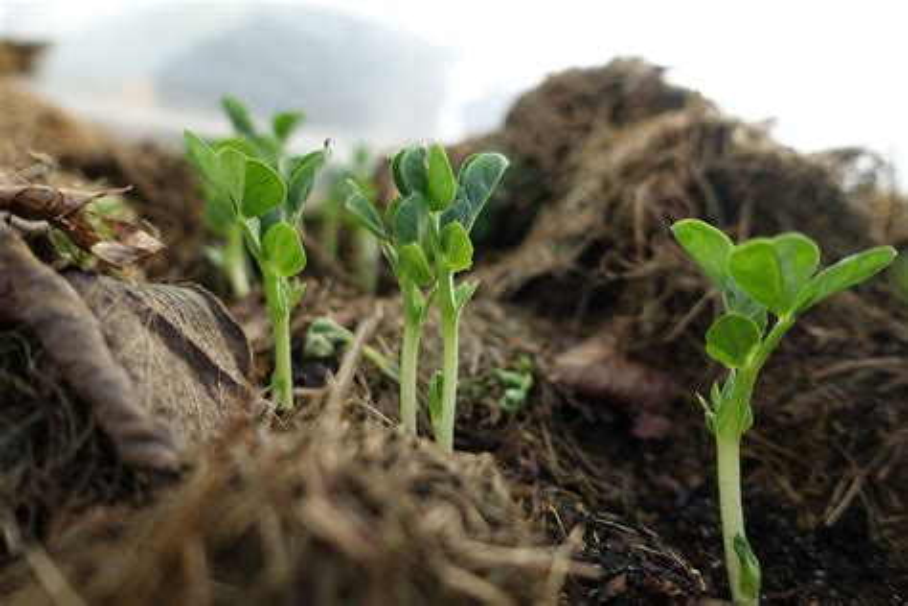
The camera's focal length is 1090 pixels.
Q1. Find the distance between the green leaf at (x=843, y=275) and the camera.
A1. Its depth is about 20.0 centimetres.

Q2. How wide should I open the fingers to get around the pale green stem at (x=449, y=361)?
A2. Somewhere near 0.3 centimetres.

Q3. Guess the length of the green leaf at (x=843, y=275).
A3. I'd say 2.1 centimetres.

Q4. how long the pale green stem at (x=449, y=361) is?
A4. About 3.8 centimetres, I think.

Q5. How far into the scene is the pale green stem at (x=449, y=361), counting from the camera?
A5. About 23.0 centimetres from the camera.

